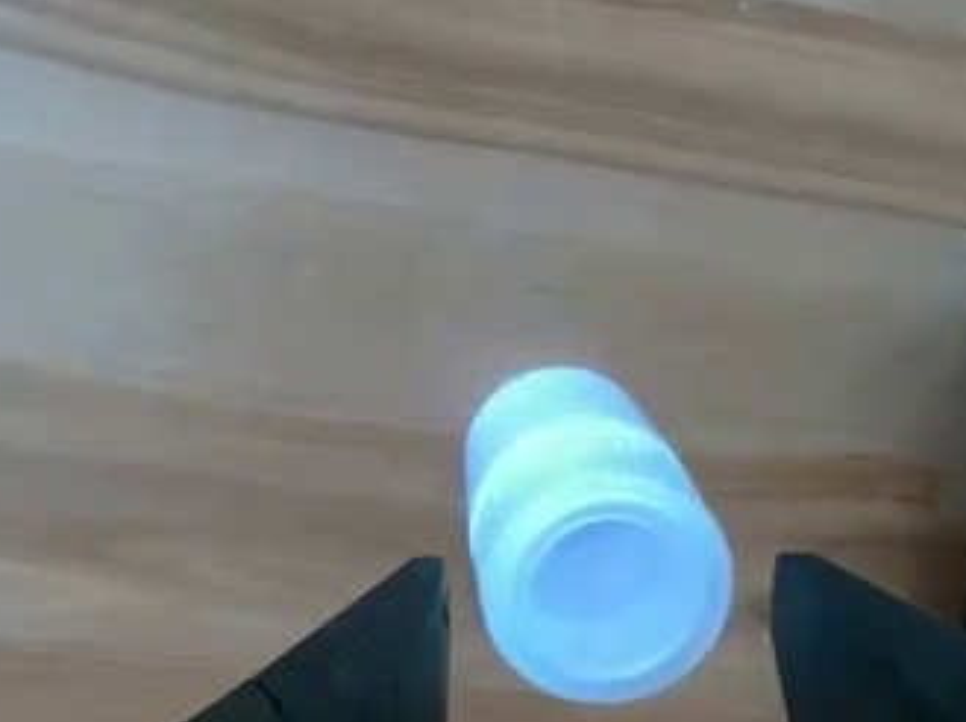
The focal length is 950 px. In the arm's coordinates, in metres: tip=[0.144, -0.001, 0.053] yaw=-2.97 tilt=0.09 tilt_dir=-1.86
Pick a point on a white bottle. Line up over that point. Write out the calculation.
White bottle: at (588, 535)
Spot straight below the gripper: (614, 555)
Offset right in the image ≈ -0.003 m
Offset up in the image ≈ 0.002 m
Image right, in the arm's axes = (cos(yaw), sin(yaw)) = (cos(-2.97), sin(-2.97)) = (-0.985, -0.171)
Image up, in the arm's axes = (-sin(yaw), cos(yaw)) = (0.171, -0.985)
Move = offset right × image right + offset up × image up = -0.003 × (-0.985, -0.171) + 0.002 × (0.171, -0.985) = (0.003, -0.001) m
Goal = tip + move = (0.144, -0.001) + (0.003, -0.001) = (0.147, -0.002) m
Length of the move = √(0.003² + (-0.001)²) = 0.003 m
Lined up already (within 0.02 m)? 0.003 < 0.02, so yes
